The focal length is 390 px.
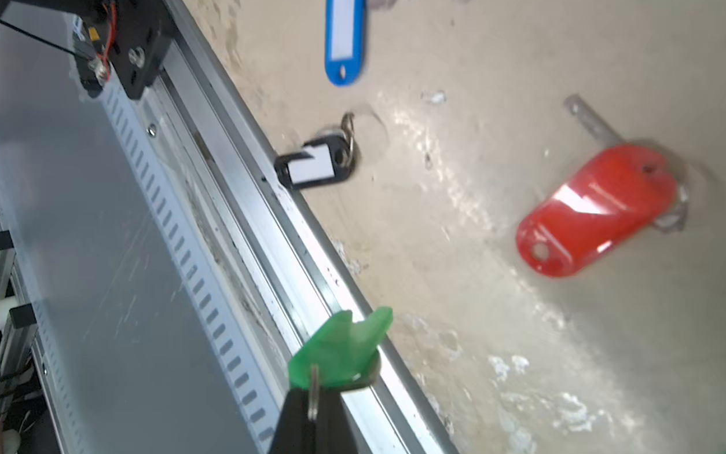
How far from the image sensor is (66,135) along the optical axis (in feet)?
1.199

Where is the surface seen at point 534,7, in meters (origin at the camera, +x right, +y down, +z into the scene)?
(0.056, -0.069, 0.134)

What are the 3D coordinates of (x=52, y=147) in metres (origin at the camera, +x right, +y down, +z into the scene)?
(-0.350, -0.083, 0.392)

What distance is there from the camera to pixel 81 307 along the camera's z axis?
0.400 meters

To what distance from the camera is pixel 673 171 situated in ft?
0.408

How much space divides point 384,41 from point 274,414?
20.3 centimetres

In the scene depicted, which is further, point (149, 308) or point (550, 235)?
point (149, 308)

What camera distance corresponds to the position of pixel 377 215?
18.2cm

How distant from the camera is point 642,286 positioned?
0.134 metres

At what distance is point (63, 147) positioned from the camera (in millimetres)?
375

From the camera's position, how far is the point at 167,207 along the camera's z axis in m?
0.272

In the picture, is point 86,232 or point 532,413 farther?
point 86,232

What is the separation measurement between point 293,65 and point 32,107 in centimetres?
43.2

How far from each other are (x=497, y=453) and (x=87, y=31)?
416 millimetres

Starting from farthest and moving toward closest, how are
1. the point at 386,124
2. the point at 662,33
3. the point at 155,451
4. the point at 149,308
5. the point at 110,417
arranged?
the point at 110,417 > the point at 155,451 > the point at 149,308 > the point at 386,124 > the point at 662,33

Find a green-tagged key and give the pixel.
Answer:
(344, 341)

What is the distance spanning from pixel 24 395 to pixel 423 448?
817 mm

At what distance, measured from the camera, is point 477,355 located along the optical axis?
167 millimetres
